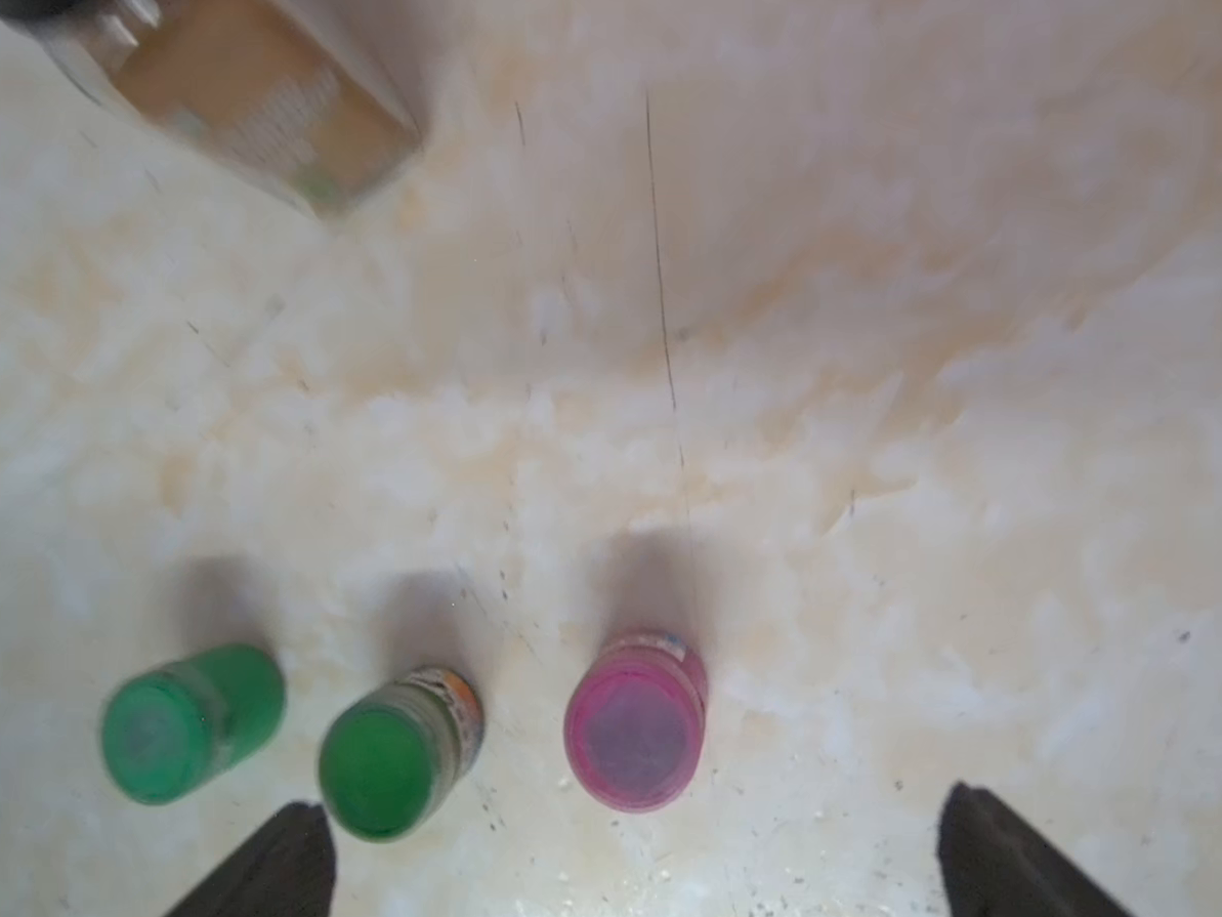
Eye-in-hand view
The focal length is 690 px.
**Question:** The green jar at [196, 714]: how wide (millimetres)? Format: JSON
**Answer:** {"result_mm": 32}

